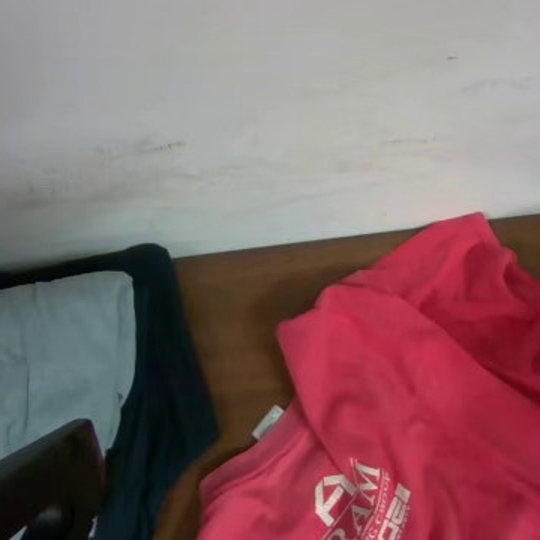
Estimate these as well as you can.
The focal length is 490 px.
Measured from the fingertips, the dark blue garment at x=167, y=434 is 375 mm away.
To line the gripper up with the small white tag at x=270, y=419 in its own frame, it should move 63 mm left and 248 mm down.
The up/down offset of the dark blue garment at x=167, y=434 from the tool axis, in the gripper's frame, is 241 mm down.
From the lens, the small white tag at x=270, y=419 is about 448 mm away.
